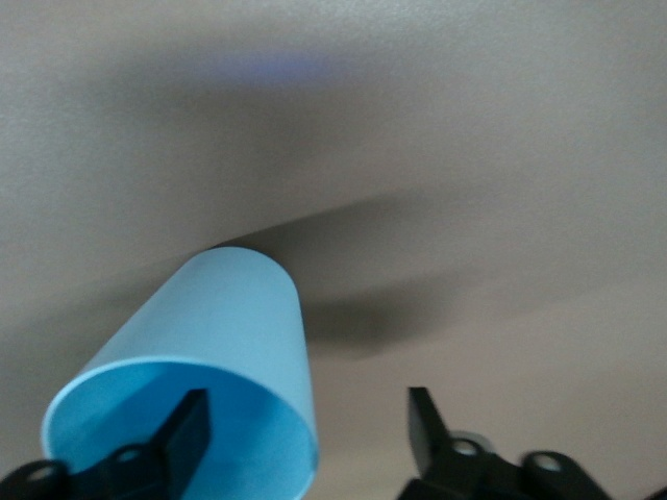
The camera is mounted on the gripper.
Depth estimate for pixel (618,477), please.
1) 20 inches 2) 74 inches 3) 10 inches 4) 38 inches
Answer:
3
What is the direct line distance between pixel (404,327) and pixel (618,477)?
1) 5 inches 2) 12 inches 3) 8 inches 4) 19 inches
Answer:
3
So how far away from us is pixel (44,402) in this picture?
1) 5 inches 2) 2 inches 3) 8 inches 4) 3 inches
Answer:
3
